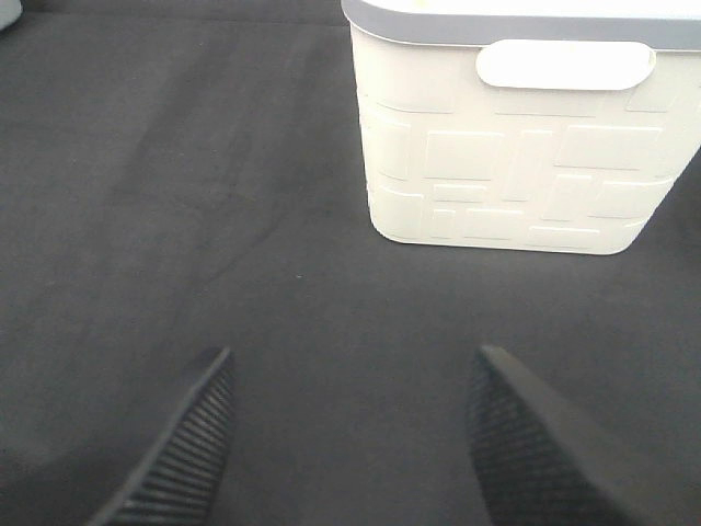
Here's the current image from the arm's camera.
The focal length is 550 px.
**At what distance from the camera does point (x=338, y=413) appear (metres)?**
0.311 metres.

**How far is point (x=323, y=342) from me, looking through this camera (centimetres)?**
34.5 centimetres.

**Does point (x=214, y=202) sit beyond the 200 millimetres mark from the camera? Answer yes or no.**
Yes.

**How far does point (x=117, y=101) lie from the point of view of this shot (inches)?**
21.1 inches.

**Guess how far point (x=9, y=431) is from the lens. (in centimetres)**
29.8 centimetres.

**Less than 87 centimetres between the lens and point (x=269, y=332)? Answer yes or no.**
Yes.

